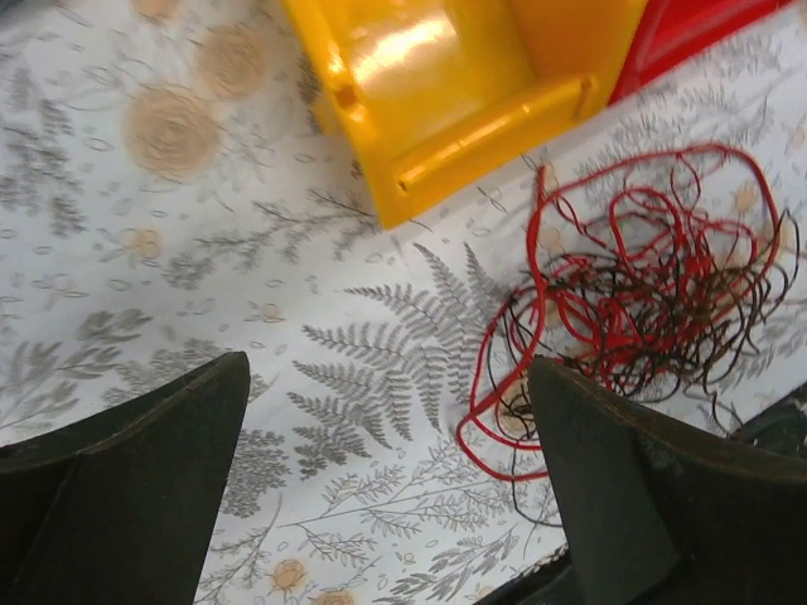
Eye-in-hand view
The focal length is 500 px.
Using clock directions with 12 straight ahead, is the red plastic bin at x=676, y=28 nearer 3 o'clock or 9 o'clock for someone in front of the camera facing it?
9 o'clock
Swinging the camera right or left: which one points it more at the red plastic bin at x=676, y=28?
right
